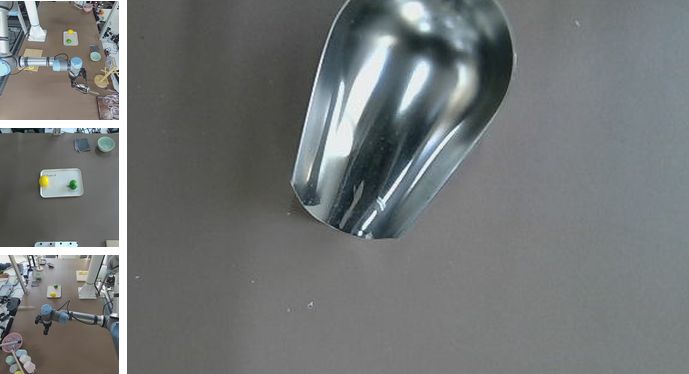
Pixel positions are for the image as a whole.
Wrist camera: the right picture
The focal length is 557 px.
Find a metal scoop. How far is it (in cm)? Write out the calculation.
Position in the image: (405, 97)
Edge pixels: (322, 52), (503, 102)
Size in pixels = √((503 - 322)² + (102 - 52)²) = 188 px
Physical size ≈ 9.7 cm
Depth = focal length × physical size / size in pixels = 557 × 9.7 / 188 = 28.7 cm
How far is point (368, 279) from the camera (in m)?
0.328
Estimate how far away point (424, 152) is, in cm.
30.1
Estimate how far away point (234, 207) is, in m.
0.324
